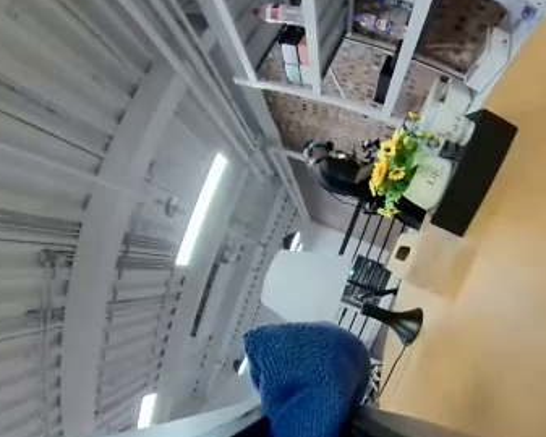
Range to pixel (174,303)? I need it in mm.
Maybe 3369 mm.
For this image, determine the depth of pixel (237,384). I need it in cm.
Roughly 404.4 cm from the viewpoint.
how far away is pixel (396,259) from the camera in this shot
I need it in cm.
About 58.0 cm from the camera.
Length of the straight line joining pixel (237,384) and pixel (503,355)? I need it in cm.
Looks like 500.6 cm.
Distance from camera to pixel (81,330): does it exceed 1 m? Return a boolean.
true
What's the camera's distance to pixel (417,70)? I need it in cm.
The camera is 152.1 cm from pixel (417,70).
